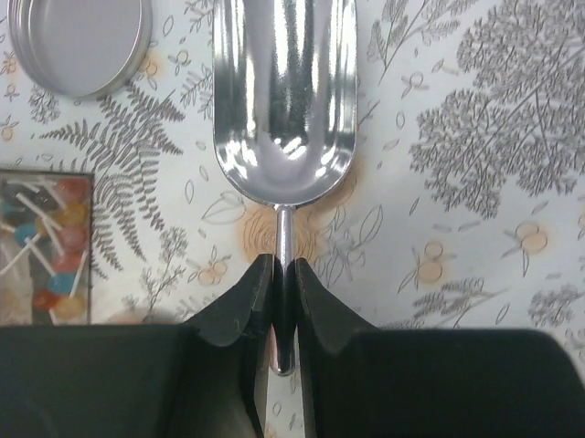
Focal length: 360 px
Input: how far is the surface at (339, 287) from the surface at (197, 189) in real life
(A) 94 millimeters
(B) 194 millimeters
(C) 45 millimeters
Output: A
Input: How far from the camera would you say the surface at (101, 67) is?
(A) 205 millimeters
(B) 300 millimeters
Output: A
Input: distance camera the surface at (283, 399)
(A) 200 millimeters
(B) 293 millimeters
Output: A
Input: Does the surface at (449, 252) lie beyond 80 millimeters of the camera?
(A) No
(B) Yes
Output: B
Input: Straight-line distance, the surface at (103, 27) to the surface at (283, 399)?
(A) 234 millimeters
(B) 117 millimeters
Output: A
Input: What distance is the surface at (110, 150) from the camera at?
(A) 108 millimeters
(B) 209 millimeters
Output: B
